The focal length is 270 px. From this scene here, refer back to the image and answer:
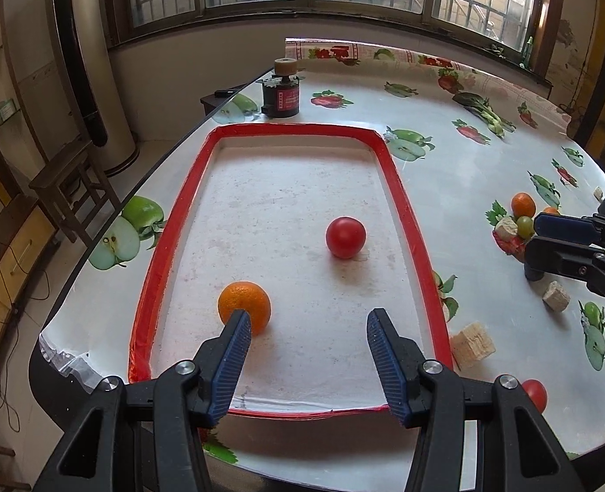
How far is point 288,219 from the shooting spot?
9.77 inches

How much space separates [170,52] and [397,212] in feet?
5.77

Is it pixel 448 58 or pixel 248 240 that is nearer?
pixel 248 240

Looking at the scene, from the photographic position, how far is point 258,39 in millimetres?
1129

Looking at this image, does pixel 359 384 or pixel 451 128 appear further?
pixel 451 128

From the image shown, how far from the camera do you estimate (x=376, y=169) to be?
30.2 centimetres

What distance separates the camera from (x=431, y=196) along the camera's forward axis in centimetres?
28.0

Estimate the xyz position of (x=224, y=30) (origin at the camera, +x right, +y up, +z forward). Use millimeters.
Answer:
(-434, 1183, 1094)

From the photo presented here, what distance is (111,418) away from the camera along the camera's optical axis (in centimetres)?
4.9

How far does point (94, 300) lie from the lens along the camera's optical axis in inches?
7.12

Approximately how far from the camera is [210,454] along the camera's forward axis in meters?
0.11

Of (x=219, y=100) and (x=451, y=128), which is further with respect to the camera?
(x=219, y=100)

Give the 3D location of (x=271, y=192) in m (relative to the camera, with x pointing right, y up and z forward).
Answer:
(-0.032, 0.054, 0.270)

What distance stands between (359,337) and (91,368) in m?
0.21

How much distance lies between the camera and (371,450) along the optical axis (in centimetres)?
13.2

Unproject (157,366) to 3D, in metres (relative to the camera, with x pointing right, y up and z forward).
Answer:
(-0.103, -0.085, 0.158)

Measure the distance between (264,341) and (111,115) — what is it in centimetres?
194.4

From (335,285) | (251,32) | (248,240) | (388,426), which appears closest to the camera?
(388,426)

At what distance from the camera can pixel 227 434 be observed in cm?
13.4

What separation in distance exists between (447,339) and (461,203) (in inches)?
7.44

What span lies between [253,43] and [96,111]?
3.508ft

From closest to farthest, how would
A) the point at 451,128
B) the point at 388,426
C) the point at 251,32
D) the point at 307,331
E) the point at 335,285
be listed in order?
the point at 388,426 < the point at 307,331 < the point at 335,285 < the point at 451,128 < the point at 251,32

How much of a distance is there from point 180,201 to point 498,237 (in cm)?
33.0
